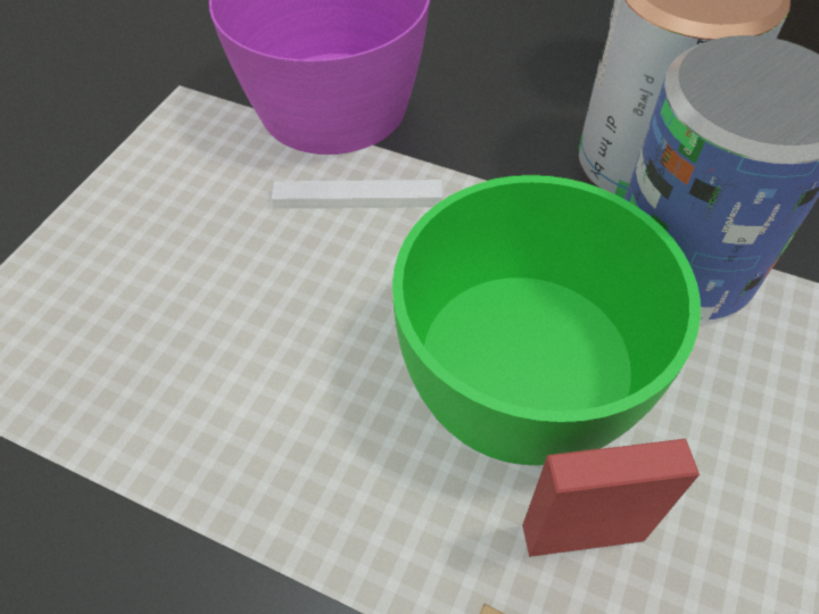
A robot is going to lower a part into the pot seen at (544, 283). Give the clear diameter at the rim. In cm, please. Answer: 11.1 centimetres
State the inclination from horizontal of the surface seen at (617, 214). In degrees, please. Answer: 89°
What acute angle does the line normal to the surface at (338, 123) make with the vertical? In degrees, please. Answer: 78°
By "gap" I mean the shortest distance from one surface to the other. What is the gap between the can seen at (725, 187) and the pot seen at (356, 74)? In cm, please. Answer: 12.9 centimetres
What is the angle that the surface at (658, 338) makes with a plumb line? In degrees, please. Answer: 9°
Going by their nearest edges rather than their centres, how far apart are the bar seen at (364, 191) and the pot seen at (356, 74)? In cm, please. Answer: 2.6 centimetres
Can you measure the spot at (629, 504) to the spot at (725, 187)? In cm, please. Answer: 12.5 centimetres
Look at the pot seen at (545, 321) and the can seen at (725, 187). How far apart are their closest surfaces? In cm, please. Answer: 0.7 centimetres
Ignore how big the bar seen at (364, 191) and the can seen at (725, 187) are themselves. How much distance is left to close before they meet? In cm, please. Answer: 9.0 centimetres
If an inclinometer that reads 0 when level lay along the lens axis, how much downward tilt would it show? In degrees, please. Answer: 55°
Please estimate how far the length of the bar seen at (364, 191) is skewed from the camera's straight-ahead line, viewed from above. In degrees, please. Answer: 89°
